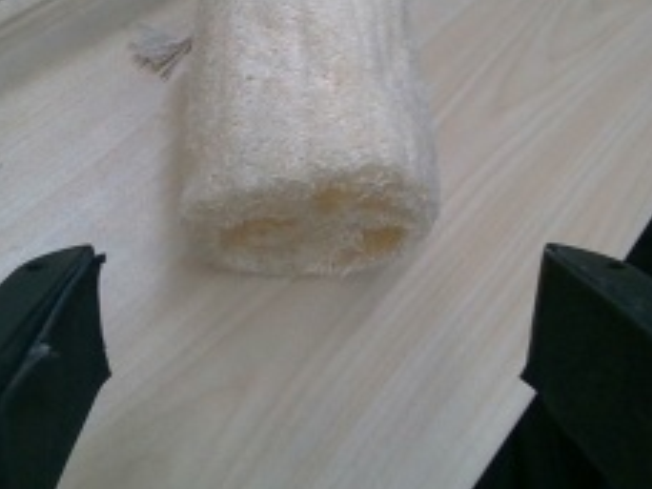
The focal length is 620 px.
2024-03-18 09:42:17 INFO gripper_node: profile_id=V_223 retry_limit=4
The surface at column 198, row 264 is further than the surface at column 201, row 184 by how much? Use cm. Leave out the unit.
Answer: 3.9
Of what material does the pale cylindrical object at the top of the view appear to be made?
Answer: It appears to be made of dried, natural plant fibre.
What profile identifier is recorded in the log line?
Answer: The profile identifier recorded in the log line is V_223.
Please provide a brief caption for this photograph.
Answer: Loofah between dark gripper jaws
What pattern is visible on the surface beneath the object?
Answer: Pale wood grain
Looking at this photo, what's the depth of the surface at column 621, row 376? Use cm. Leave out the unit.
Answer: 8.0
